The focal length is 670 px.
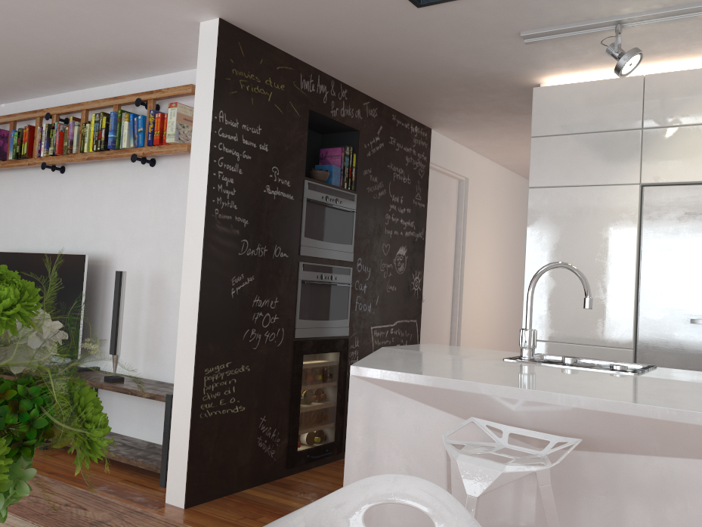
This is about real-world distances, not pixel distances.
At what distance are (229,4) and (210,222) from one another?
1082 millimetres

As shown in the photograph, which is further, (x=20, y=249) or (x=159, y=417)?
(x=20, y=249)

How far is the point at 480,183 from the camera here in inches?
253

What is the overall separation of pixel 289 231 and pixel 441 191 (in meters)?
2.31

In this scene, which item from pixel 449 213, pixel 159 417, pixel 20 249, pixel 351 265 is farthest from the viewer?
pixel 449 213

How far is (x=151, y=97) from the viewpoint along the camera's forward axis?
14.1ft

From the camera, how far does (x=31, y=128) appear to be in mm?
5008

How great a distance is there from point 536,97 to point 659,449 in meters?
2.67

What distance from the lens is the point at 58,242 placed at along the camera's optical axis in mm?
5008

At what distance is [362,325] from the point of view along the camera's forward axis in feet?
15.4

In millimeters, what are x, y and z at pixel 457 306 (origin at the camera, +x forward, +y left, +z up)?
(6148, -977, -395)

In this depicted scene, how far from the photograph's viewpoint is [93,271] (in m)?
4.76

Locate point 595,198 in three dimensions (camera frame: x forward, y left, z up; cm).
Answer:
(384, -141, 37)

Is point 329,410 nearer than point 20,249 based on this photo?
Yes

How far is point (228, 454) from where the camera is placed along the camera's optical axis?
361 centimetres

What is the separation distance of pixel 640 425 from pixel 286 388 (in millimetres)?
2455

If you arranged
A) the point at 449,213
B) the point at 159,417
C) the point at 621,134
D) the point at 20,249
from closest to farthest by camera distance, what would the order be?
the point at 621,134 → the point at 159,417 → the point at 20,249 → the point at 449,213

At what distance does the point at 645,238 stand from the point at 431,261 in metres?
2.30

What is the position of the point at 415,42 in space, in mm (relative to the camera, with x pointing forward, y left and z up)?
(3642, -350, 1204)

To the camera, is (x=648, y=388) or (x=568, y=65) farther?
(x=568, y=65)

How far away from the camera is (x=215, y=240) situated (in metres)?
3.48

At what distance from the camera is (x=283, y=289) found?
3.96m

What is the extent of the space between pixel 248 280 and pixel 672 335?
2.30 metres
